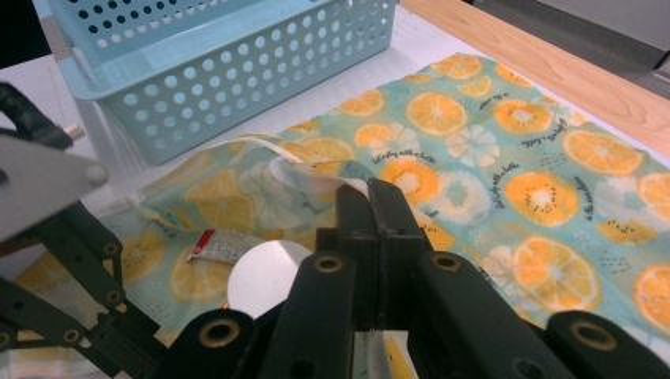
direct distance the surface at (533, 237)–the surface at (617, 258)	4.8 centimeters
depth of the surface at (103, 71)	37.5 centimeters
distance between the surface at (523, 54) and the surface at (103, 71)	46.7 centimeters
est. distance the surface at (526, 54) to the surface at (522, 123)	15.4 centimeters
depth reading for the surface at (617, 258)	21.4 centimeters
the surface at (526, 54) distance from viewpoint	38.3 centimeters
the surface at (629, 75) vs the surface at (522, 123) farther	the surface at (629, 75)
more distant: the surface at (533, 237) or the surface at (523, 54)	the surface at (523, 54)
